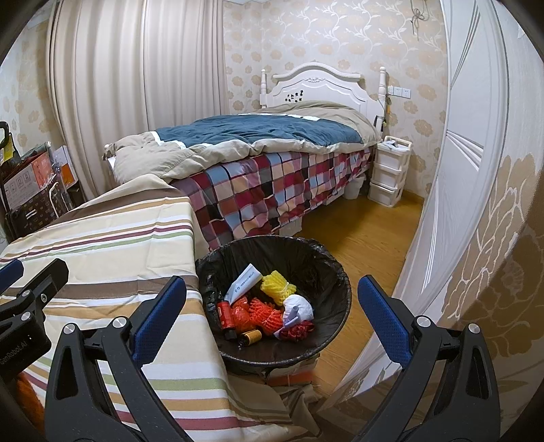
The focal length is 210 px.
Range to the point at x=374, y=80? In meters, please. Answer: 1.526 meters from the camera.
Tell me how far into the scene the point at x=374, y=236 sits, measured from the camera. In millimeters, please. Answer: Close to 1340 millimeters.
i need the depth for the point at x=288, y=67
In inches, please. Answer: Looks like 81.2 inches.
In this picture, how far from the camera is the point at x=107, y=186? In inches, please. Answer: Somewhere near 63.2 inches.
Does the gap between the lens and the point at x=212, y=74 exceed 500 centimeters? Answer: no
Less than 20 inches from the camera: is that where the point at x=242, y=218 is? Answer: no
